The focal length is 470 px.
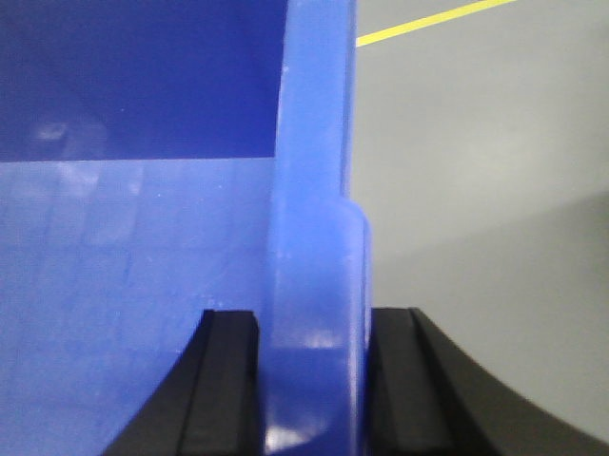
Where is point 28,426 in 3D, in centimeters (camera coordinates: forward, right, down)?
(26.5, -15.7, 11.9)

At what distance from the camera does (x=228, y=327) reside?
103 mm

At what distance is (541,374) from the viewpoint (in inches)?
45.29

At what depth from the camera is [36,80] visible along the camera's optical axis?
244mm

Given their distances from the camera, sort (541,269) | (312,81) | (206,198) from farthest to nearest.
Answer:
(541,269)
(206,198)
(312,81)

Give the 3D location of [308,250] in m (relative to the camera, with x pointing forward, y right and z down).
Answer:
(0.105, 0.000, 0.008)

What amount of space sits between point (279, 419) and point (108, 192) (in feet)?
0.850

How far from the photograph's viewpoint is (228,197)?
30.1 cm

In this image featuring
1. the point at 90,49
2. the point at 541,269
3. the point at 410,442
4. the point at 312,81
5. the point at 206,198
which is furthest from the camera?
the point at 541,269

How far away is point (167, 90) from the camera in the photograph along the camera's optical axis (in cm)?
24.7

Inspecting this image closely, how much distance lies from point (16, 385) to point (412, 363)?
0.271m

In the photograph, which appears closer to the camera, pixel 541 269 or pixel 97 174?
pixel 97 174

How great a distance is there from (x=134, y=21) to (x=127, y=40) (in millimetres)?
11

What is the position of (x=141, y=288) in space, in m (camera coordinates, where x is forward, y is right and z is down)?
(0.284, -0.100, 0.045)

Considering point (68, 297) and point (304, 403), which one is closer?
point (304, 403)

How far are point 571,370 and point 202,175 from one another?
1.170m

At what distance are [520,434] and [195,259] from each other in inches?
9.43

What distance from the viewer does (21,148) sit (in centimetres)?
31.0

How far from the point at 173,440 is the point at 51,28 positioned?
207mm

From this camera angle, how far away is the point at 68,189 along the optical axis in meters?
0.317

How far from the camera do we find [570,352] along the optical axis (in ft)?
3.832

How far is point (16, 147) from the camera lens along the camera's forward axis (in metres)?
0.308

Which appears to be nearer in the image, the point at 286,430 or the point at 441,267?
the point at 286,430
